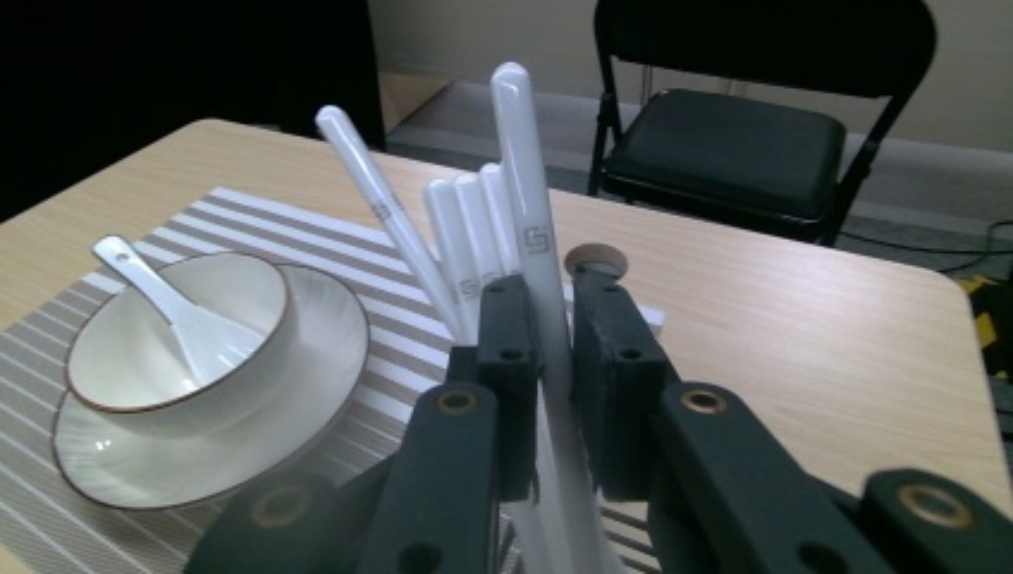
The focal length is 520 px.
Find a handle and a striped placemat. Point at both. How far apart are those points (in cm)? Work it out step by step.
Handle: at (111, 249), depth ≈ 30.9 cm
Striped placemat: at (68, 534), depth ≈ 27.6 cm
Difference across the image ≈ 15.5 cm
Depth difference = 30.9 - 27.6 = 3.3 cm
Straight-line distance = sqrt(difference across the image^2 + depth difference^2) = sqrt(15.5^2 + 3.3^2) = 15.8 cm
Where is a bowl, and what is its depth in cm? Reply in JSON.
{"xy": [132, 379], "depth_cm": 30.2}
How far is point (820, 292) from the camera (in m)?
0.370
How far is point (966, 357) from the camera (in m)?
0.322
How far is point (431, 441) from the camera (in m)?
0.062
